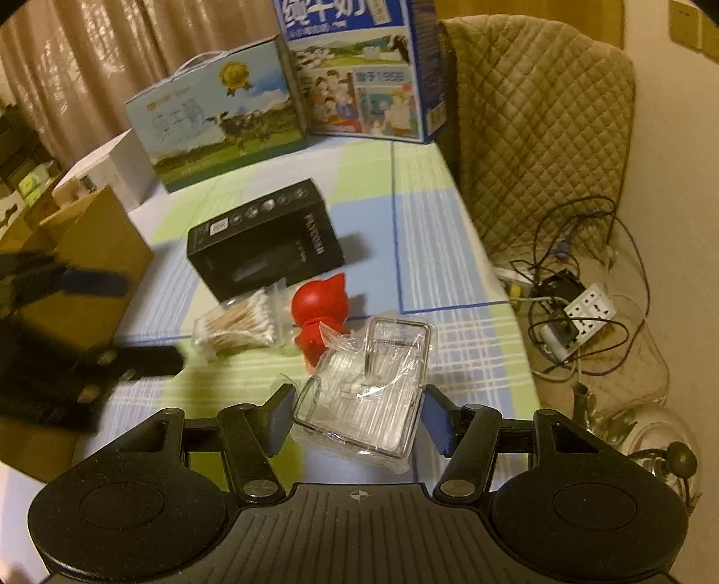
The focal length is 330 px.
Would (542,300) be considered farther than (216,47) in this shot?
No

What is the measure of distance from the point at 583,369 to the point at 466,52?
585 millimetres

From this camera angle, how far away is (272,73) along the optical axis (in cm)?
39.0

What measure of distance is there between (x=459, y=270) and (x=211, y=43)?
1.41 metres

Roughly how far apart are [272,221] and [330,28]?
0.34 metres

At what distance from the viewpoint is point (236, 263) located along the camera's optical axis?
278 millimetres

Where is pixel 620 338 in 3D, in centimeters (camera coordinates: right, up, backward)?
(52.8, -5.5, -52.8)

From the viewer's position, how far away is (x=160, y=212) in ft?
1.59

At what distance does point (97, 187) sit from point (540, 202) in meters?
0.88

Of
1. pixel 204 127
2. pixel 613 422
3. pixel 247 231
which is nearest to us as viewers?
pixel 247 231

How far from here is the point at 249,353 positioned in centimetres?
27.8

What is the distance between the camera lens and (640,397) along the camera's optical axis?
0.45 metres

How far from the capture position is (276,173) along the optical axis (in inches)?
18.49

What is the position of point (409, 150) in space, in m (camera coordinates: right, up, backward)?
(0.071, 0.233, -0.445)

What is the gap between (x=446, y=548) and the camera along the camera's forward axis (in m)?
0.04

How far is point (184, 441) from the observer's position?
7.6 centimetres

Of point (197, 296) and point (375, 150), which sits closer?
point (197, 296)

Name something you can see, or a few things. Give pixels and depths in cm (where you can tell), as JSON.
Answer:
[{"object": "clear plastic packet", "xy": [369, 395]}, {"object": "quilted cover", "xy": [539, 126], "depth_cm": 48.4}]
